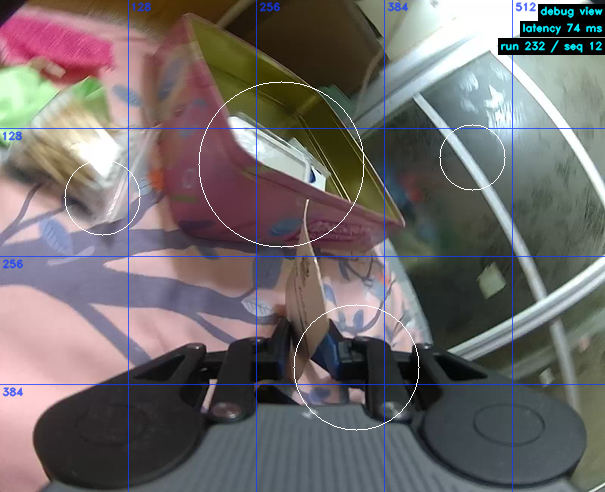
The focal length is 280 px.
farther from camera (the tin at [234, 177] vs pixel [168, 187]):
Pixel [168, 187].
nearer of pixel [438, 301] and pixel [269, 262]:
Pixel [269, 262].
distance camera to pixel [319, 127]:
17.6 in.
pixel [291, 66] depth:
16.6 in.
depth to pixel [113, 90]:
6.7 in.
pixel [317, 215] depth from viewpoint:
8.3 in.
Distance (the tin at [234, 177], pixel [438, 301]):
23.4 in.
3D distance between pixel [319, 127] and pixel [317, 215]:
11.9 in.
